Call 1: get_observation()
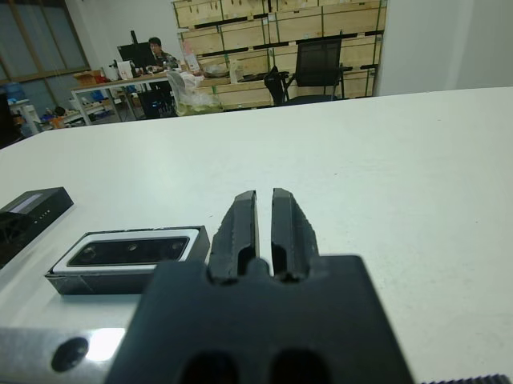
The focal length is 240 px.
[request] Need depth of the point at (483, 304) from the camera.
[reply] 137 mm
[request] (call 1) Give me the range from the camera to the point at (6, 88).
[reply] 2969 mm
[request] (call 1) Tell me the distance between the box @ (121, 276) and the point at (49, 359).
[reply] 59 mm
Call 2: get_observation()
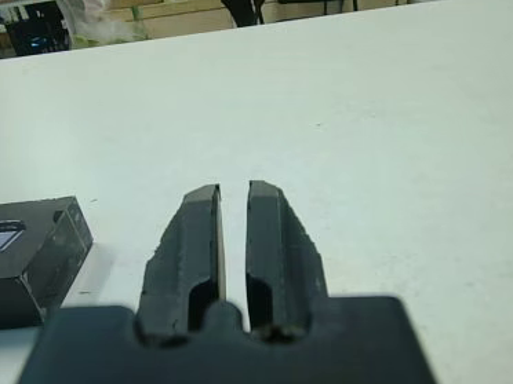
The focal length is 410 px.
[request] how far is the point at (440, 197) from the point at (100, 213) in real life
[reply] 176 mm
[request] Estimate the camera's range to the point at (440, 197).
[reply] 200 mm
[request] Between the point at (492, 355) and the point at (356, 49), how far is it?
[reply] 384 mm
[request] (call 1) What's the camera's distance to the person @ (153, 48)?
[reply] 3131 mm
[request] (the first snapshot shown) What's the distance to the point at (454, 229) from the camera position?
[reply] 190 mm
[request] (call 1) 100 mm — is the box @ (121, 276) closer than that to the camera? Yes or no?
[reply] no
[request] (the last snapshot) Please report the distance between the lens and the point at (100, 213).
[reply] 221 mm
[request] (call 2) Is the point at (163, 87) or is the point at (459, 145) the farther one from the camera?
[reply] the point at (163, 87)
